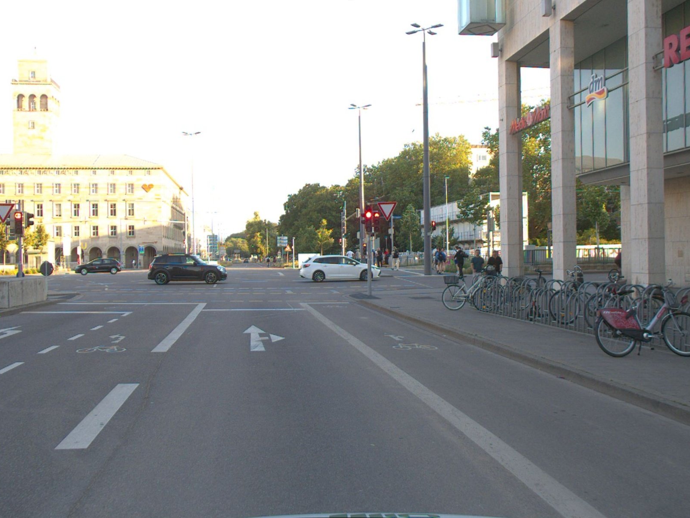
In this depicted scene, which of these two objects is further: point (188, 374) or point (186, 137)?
point (186, 137)

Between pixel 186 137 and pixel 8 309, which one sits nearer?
pixel 8 309

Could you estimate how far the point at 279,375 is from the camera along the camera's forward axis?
9238 mm

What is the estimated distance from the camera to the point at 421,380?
29.5 ft

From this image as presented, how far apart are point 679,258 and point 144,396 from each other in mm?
25010

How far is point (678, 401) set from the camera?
701cm

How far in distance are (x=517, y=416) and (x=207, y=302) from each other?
19648mm

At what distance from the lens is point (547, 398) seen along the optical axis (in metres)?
7.78

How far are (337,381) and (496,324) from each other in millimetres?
7594

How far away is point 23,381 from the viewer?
28.5 feet

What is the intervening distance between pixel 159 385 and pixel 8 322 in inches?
419

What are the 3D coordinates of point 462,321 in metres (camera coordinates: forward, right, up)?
(16.16, 2.71, -1.38)

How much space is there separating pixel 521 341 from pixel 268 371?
4.89 meters

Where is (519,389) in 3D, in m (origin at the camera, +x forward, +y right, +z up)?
(8.44, 2.12, -1.50)

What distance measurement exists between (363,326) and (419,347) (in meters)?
4.28

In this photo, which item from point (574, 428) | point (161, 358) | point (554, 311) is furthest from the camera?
point (554, 311)

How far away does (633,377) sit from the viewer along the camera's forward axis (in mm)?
8420

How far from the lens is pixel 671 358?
33.5 ft

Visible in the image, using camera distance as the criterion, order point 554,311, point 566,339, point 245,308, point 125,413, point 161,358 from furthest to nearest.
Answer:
point 245,308 > point 554,311 > point 566,339 > point 161,358 > point 125,413

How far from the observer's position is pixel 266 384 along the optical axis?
861cm

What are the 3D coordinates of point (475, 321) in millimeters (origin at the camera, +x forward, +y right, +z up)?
(16190, 3047, -1390)

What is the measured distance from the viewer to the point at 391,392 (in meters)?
8.08

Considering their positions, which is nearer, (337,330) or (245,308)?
(337,330)
